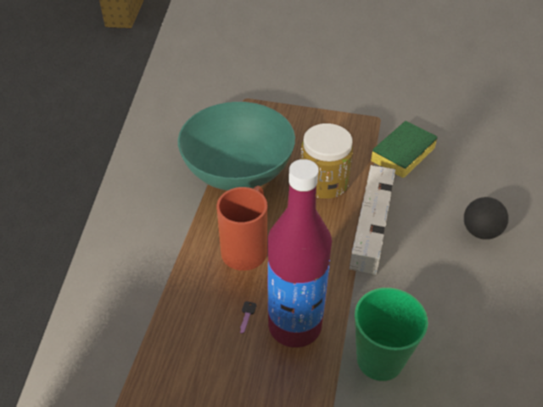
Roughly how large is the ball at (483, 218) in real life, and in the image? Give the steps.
Real span ≈ 6.5 cm
Edges: (463, 218), (508, 218)
Span in pixels = 508 - 463 = 45 px
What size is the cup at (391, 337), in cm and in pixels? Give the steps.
Real span ≈ 11.9 cm
Edges: (391, 288), (391, 379)
Span in pixels = 379 - 288 = 91 px
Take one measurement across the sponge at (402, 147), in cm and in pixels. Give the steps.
Real span ≈ 7.3 cm
Edges: (390, 134), (418, 163)
Span in pixels = sqrt((418 - 390)^2 + (163 - 134)^2) = 40 px
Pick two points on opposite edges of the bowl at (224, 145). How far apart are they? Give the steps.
Real span ≈ 19.3 cm
Edges: (179, 149), (294, 141)
Span in pixels = sqrt((294 - 179)^2 + (149 - 141)^2) = 115 px
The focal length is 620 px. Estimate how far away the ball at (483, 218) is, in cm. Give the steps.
Distance = focal length * real span / span in pixels = 620 * 6.5 / 45 = 89.6 cm
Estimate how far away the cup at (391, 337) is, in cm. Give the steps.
Distance = focal length * real span / span in pixels = 620 * 11.9 / 91 = 81.1 cm
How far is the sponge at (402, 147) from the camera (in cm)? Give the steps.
Distance = focal length * real span / span in pixels = 620 * 7.3 / 40 = 113.2 cm
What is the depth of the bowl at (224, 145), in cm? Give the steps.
Distance = focal length * real span / span in pixels = 620 * 19.3 / 115 = 104.1 cm
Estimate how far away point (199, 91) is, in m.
1.233
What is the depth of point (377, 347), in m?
0.732
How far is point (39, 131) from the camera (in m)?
2.080
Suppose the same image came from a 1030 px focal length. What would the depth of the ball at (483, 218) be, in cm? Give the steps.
Distance = focal length * real span / span in pixels = 1030 * 6.5 / 45 = 148.8 cm
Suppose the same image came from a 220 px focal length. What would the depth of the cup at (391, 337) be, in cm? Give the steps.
Distance = focal length * real span / span in pixels = 220 * 11.9 / 91 = 28.8 cm
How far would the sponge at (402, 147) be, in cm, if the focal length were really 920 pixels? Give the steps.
Distance = focal length * real span / span in pixels = 920 * 7.3 / 40 = 167.9 cm
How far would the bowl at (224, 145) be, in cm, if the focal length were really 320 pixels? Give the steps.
Distance = focal length * real span / span in pixels = 320 * 19.3 / 115 = 53.7 cm
